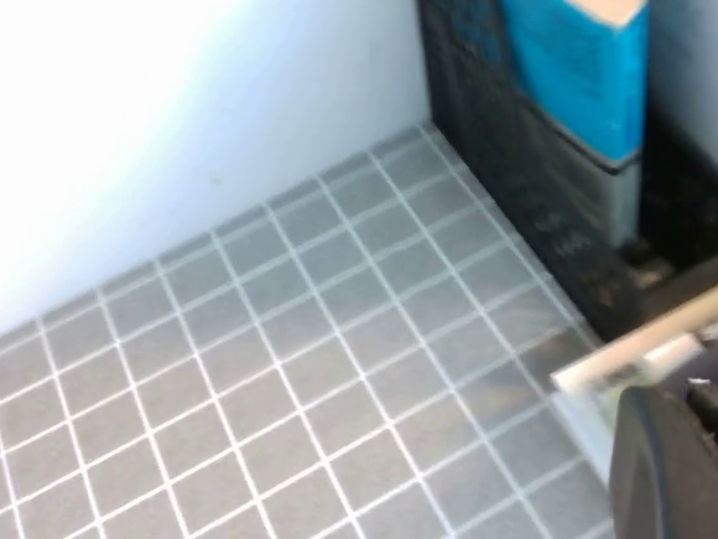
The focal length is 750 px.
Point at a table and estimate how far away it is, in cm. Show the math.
Position in the image: (272, 353)
Edge pixels: (14, 333), (587, 333)
Span in pixels = 587 - 14 = 573 px
Real span: about 45.4 cm
Depth = focal length * real span / span in pixels = 750 * 45.4 / 573 = 59.4 cm
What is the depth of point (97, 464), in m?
0.539
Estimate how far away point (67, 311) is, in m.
0.622
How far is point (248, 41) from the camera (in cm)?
54.4
